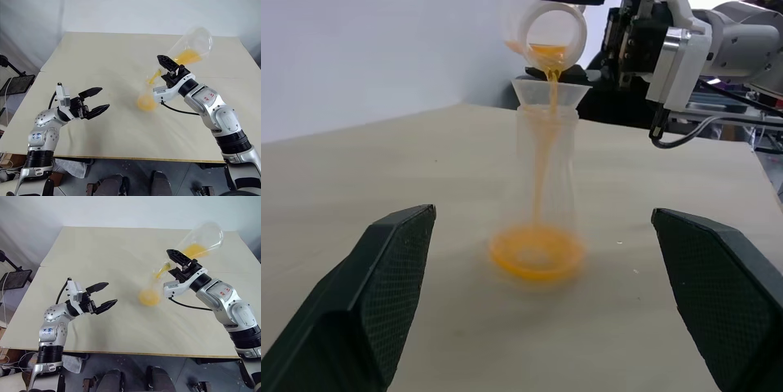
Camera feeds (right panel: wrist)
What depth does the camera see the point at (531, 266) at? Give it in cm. 26.4 cm
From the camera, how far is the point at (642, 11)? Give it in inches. 8.6 in
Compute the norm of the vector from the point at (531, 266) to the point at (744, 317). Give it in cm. 20.7 cm
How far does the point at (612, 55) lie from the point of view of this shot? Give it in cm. 24.5 cm
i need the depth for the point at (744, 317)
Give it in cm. 6.2 cm
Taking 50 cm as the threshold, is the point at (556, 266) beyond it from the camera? nope
